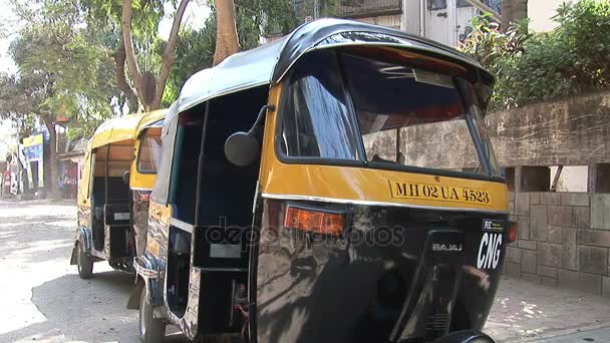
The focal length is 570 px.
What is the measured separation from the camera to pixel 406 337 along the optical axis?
3.17 m

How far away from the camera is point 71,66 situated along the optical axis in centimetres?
1708

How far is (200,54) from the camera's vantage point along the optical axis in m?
19.1

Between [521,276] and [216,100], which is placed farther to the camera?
[521,276]

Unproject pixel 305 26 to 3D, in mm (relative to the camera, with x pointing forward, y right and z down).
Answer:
(3430, 3, -876)

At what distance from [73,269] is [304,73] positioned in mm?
8853

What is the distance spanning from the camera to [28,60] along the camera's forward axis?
17938 millimetres

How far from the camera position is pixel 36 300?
7797 mm

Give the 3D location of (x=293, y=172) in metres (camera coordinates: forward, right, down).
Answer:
(3.09, -0.06, 0.00)

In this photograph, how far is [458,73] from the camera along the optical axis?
12.5 ft

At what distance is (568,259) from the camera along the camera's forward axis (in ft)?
23.1

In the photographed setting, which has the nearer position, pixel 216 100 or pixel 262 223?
pixel 262 223

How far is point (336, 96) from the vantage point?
327 cm

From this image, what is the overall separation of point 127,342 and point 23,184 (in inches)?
1918

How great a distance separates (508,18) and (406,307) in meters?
8.40

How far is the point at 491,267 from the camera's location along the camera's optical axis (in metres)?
3.52

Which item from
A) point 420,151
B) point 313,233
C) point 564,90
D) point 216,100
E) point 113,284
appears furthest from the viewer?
point 113,284

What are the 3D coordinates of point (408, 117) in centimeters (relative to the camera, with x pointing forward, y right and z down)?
(393, 72, -37)

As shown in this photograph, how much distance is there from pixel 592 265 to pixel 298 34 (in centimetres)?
517

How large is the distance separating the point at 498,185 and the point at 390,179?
98 cm

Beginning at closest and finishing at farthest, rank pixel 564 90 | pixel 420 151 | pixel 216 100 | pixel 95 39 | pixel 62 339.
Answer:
pixel 420 151
pixel 216 100
pixel 62 339
pixel 564 90
pixel 95 39

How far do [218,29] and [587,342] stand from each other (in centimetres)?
758

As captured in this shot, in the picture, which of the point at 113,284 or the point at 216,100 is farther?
the point at 113,284
